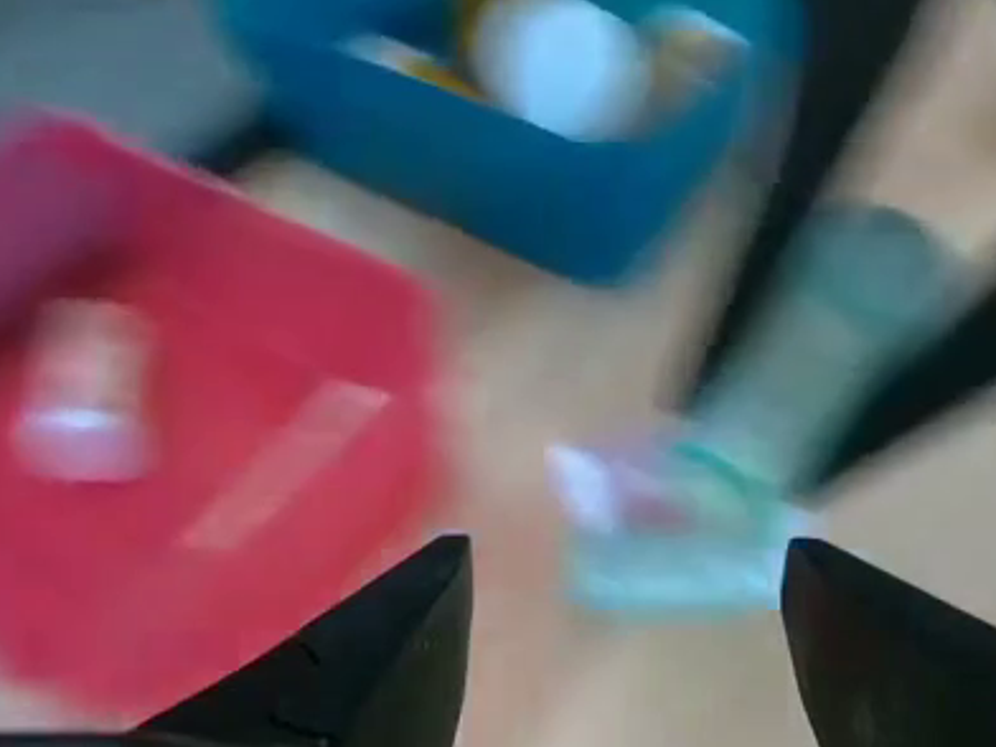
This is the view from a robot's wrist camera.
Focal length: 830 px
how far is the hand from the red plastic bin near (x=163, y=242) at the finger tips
251 millimeters
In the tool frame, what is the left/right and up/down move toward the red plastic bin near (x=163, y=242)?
148 millimeters left, 24 millimeters up
